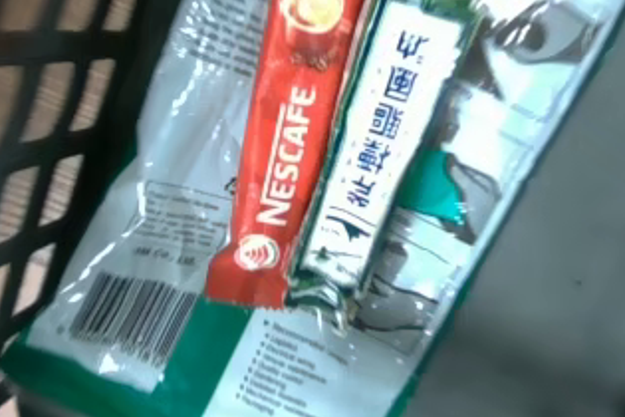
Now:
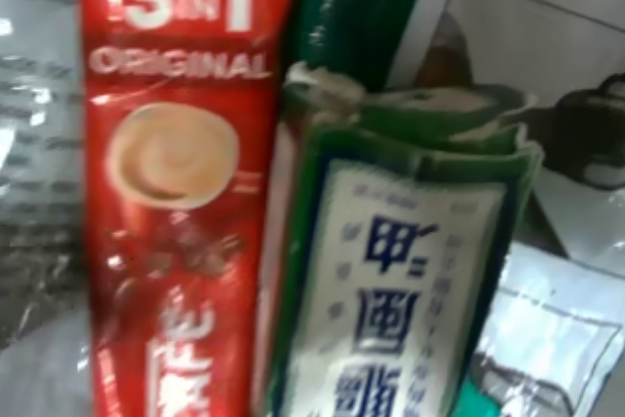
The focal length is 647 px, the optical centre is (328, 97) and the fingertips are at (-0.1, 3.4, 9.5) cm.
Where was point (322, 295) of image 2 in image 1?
[374, 63]
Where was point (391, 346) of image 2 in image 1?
[402, 98]
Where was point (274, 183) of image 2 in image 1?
[359, 23]
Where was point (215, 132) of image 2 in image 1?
out of view
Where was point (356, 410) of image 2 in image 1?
[381, 127]
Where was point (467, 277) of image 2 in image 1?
[442, 69]
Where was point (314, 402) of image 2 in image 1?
[363, 117]
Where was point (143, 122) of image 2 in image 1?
out of view
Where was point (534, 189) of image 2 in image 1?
[485, 48]
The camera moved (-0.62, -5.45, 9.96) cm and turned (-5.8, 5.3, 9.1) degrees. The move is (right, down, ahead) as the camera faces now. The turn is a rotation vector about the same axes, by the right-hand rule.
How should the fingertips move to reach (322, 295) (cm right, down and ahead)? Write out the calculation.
Same point in image 1: (374, 63)
Lens distortion: small
Without the rotation = (374, 63) rotated by (5.8, -5.3, -9.1) degrees = (303, -5)
Disparity in y = -5 − 295 = -300 px
Pixels from centre = -5 − 97 = -102 px
Depth = (focal length × move down − pixels from centre × move ahead) / disparity = (647 × (-5.45) − (-102) × 9.96) / (-300) = (-3526.15 − (-1015.92)) / (-300) = -2510.23 / (-300) = 8.4 cm
Right of the camera = (x − centre x) × depth / focal length = (322 − 328) × 8.4 / 647 = -0.1 cm
Down from the camera = (y − centre y) × depth / focal length = (295 − 97) × 8.4 / 647 = 2.6 cm
Offset = (right, down, depth) − fingertips = (-0.1, 2.6, 8.4) − (-0.1, 3.4, 9.5) = (0.0, -0.8, -1.1) cm
Between the fingers? maybe
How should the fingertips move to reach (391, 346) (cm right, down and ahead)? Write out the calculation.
Same point in image 1: (402, 98)
Lens distortion: small
Without the rotation = (402, 98) rotated by (5.8, -5.3, -9.1) degrees = (336, 26)
Disparity in y = 26 − 346 = -320 px
Pixels from centre = 26 − 97 = -71 px
Depth = (focal length × move down − pixels from centre × move ahead) / disparity = (647 × (-5.45) − (-71) × 9.96) / (-320) = (-3526.15 − (-707.16)) / (-320) = -2818.99 / (-320) = 8.8 cm
Right of the camera = (x − centre x) × depth / focal length = (391 − 328) × 8.8 / 647 = 0.9 cm
Down from the camera = (y − centre y) × depth / focal length = (346 − 97) × 8.8 / 647 = 3.4 cm
Offset = (right, down, depth) − fingertips = (0.9, 3.4, 8.8) − (-0.1, 3.4, 9.5) = (1.0, 0.0, -0.7) cm
Between the fingers? yes
